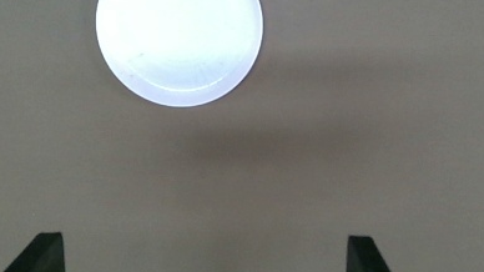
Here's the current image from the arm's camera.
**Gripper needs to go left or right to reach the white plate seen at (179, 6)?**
left

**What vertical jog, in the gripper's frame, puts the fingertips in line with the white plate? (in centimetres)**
up 8.8

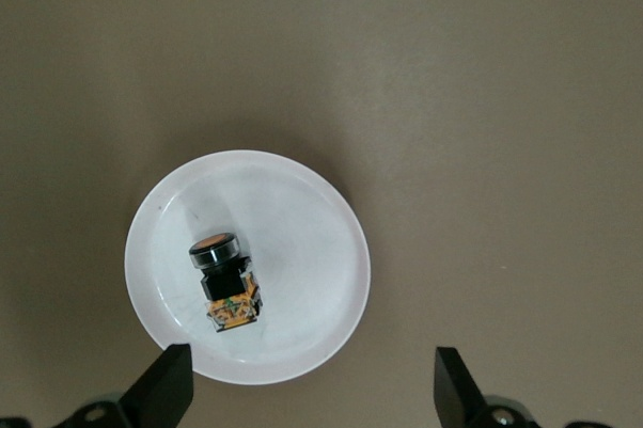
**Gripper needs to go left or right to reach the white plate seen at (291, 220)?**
left

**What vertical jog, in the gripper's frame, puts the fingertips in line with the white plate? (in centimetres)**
up 3.1

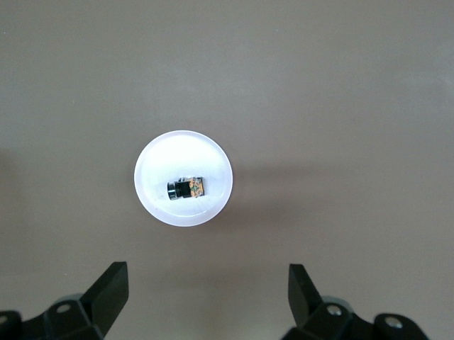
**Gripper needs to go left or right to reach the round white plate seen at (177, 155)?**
left

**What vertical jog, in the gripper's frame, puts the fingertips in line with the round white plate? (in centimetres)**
up 4.7

